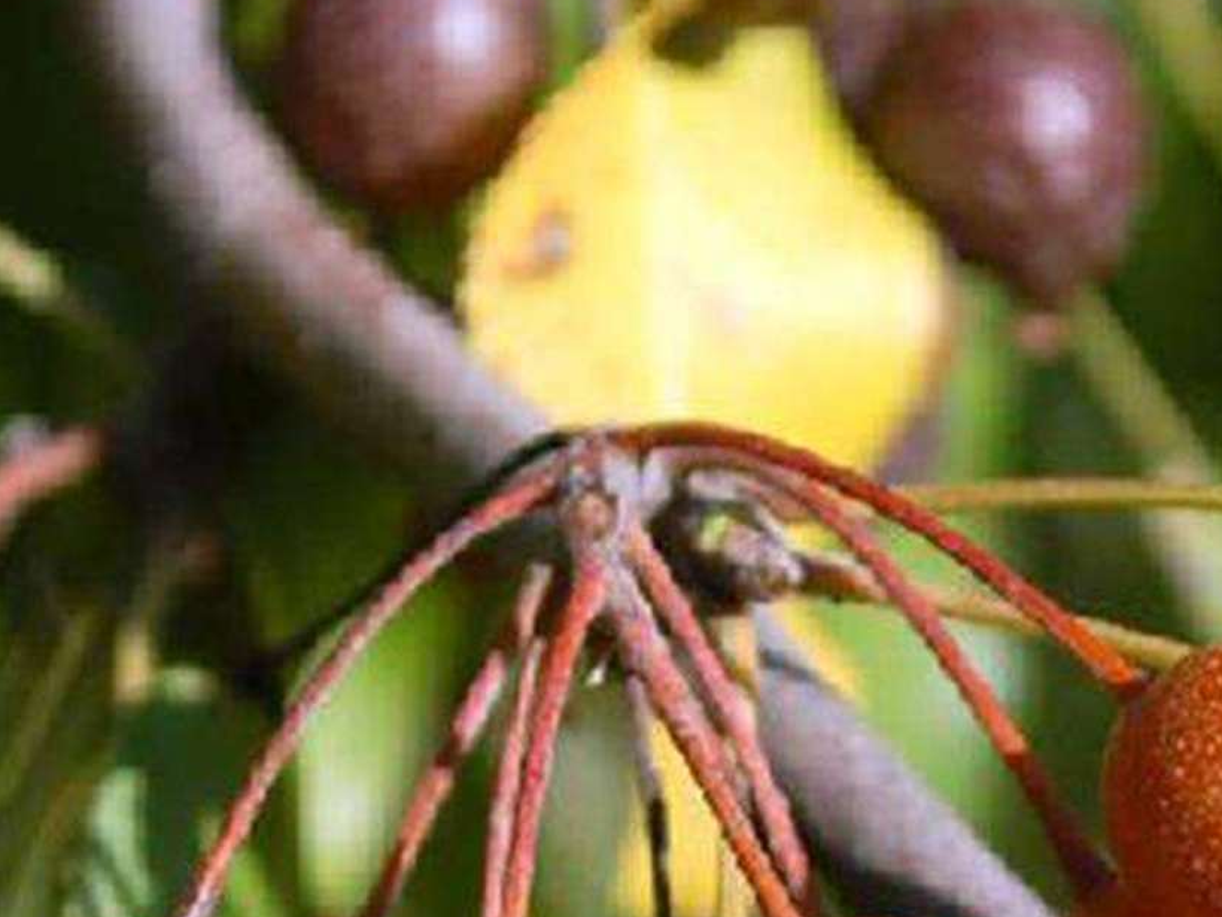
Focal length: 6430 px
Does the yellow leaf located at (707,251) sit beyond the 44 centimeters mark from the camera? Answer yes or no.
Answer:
No
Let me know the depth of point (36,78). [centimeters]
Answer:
28 centimeters
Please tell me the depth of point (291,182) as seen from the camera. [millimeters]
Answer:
239 millimeters
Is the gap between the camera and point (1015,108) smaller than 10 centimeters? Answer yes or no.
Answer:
No
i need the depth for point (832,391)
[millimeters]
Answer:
247 millimeters
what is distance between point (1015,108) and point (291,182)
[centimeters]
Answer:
3 centimeters
